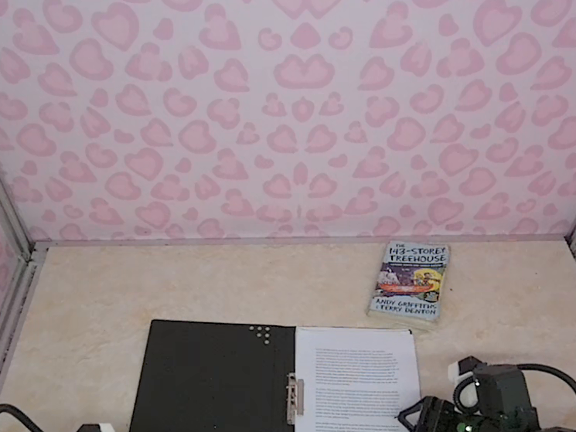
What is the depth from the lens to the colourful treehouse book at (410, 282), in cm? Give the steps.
Opposite edges: (374, 274), (445, 291)
Physical size ≈ 13.9 cm
Size in the image = √((445 - 374)² + (291 - 274)²) = 73 px
Focal length ≈ 580 px
Distance from the camera = focal length × physical size / size in the image = 580 × 13.9 / 73 = 110.4 cm
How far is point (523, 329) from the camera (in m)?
1.096
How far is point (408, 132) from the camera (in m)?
1.076
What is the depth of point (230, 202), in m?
1.195
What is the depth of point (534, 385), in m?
1.012
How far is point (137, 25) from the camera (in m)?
0.928
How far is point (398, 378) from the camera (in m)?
1.014
